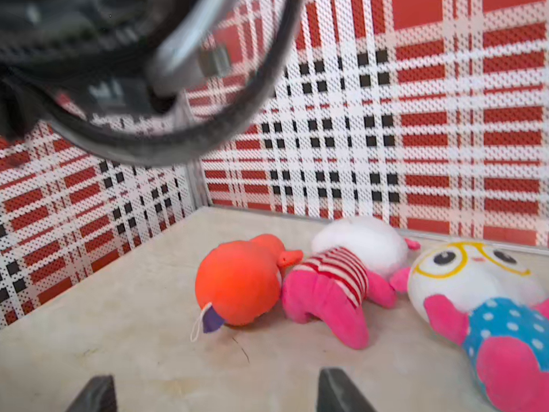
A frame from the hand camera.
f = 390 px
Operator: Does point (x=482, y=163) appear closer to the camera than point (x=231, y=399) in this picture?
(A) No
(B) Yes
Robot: (A) No
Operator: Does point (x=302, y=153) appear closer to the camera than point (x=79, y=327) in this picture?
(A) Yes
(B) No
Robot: (B) No
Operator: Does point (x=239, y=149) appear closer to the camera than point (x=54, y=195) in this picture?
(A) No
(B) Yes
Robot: (A) No
